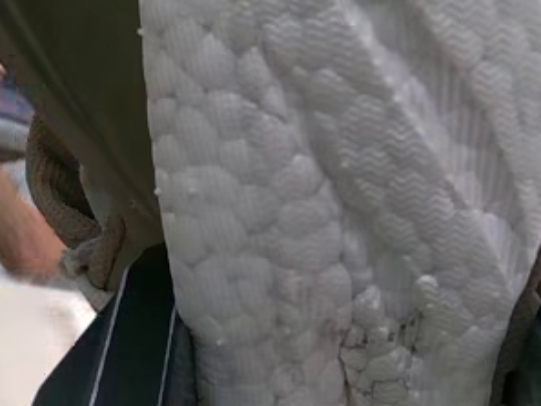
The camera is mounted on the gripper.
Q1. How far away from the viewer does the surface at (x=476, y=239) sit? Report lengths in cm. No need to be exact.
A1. 6

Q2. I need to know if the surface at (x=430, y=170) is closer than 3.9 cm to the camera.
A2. No

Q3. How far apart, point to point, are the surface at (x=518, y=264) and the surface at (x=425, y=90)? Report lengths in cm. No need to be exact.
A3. 2

